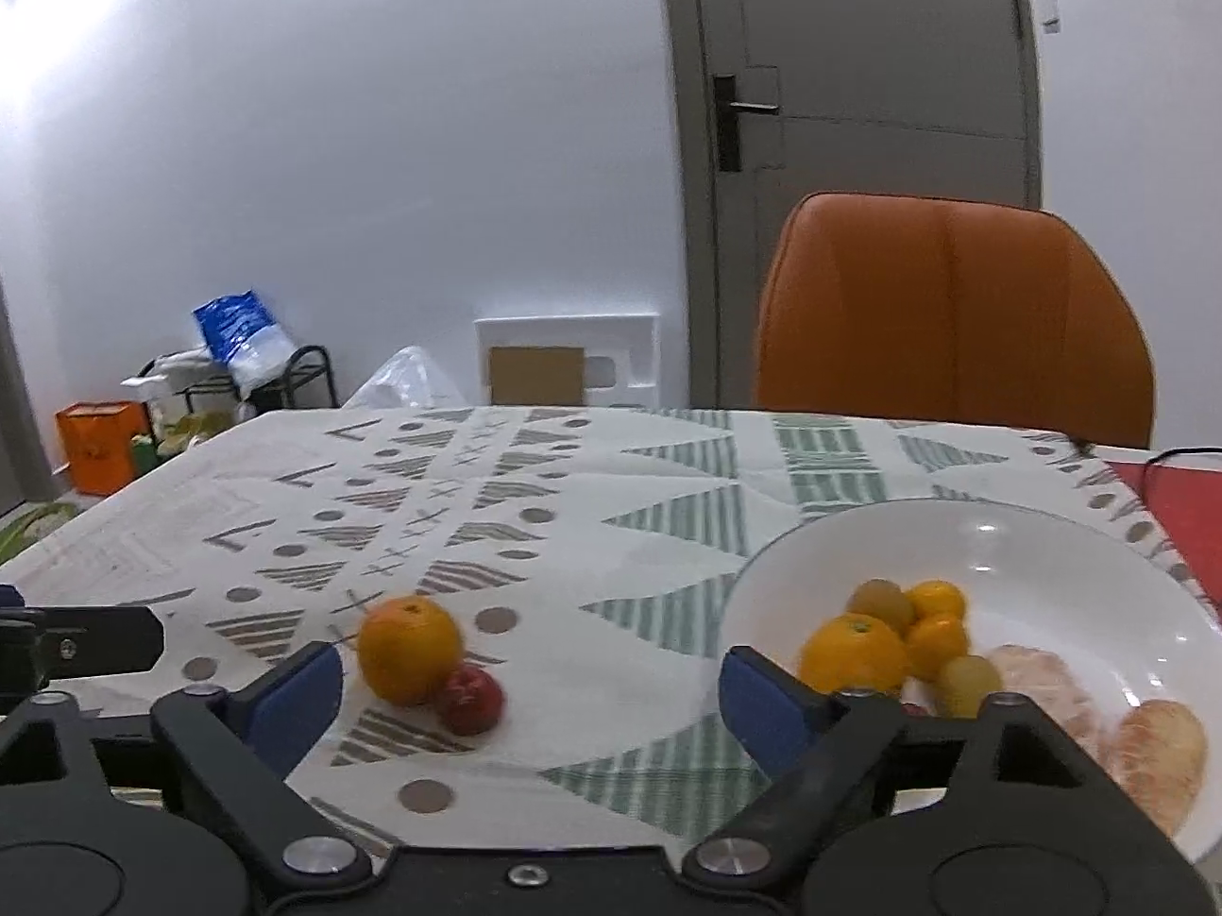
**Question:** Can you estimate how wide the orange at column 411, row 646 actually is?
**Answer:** Maybe 3.8 centimetres.

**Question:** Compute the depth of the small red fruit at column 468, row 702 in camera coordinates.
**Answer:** It's 23.5 centimetres away.

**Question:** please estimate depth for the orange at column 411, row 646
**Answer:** I'd say 24.7 centimetres.

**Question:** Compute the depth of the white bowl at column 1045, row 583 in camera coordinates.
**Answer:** It's 23.6 centimetres away.

